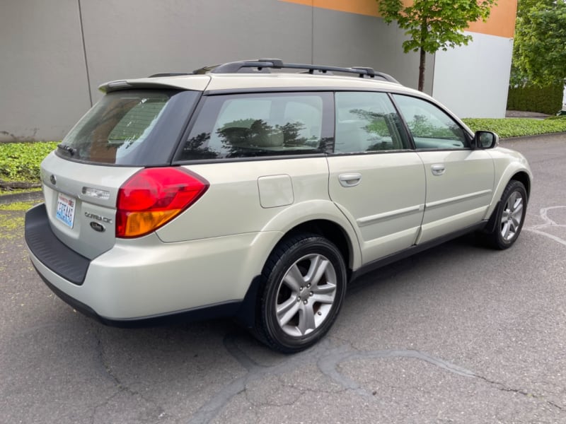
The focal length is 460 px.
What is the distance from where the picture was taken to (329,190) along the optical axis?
9.29ft

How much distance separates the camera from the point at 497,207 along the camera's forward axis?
4.44 m

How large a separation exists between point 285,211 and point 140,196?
0.80 metres

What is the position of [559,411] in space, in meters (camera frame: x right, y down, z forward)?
(1.39, 1.00, 2.31)

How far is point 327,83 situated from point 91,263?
185 centimetres

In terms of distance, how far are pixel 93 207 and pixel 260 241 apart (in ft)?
2.86

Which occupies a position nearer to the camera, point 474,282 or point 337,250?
point 337,250

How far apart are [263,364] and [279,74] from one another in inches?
70.8

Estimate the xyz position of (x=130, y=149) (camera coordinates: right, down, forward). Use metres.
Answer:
(-0.80, -0.33, 2.41)

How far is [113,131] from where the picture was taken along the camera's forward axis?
8.75 feet

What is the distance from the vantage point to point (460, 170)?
3.84 m

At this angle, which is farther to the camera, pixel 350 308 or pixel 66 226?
pixel 350 308

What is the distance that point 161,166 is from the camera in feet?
7.48

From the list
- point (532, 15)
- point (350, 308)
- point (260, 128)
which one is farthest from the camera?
point (532, 15)

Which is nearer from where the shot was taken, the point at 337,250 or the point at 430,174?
the point at 337,250

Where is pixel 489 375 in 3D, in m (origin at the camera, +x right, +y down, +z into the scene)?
(1.17, 0.92, 2.60)

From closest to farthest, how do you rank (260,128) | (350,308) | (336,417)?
(336,417)
(260,128)
(350,308)

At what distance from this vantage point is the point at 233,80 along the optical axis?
262 centimetres

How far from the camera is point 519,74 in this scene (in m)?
34.7

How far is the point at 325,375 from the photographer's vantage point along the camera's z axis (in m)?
2.62

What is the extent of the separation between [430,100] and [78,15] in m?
8.15

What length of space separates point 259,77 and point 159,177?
95 centimetres

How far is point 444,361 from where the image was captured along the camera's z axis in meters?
2.75
